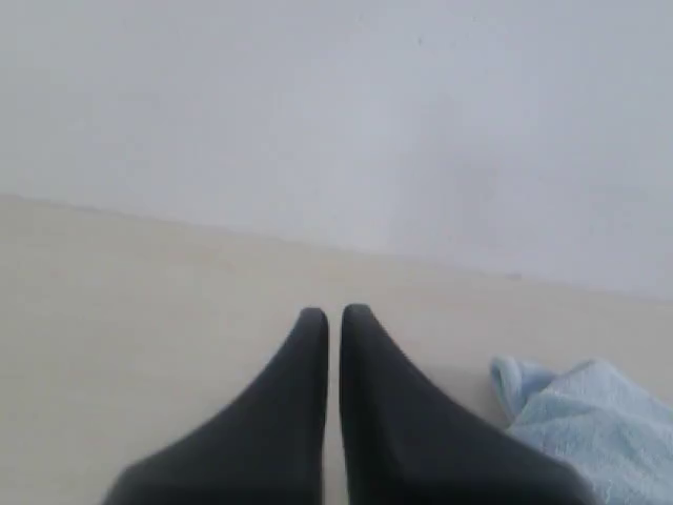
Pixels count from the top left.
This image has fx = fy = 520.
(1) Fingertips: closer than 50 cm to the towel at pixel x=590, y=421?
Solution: Yep.
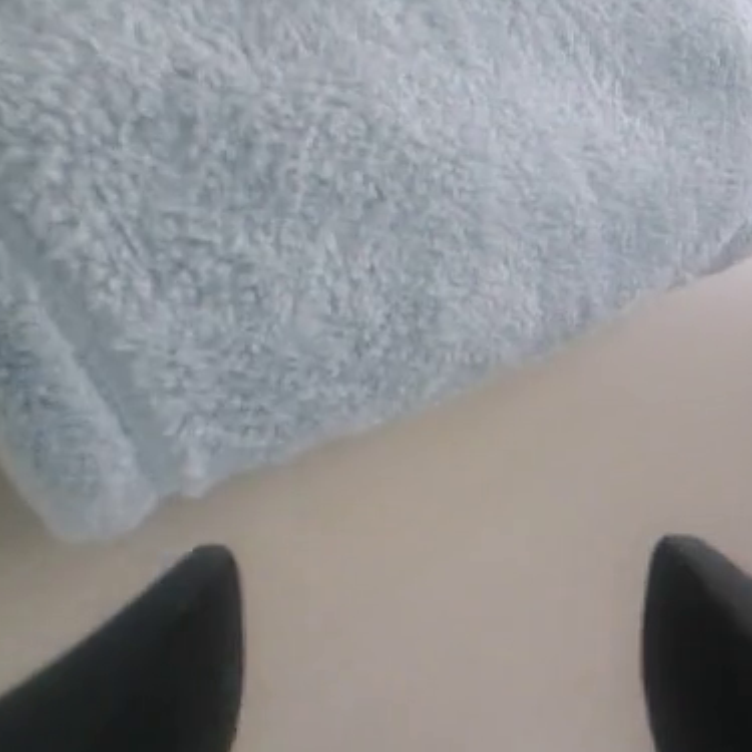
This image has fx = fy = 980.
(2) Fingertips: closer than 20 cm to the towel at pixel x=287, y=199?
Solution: Yep.
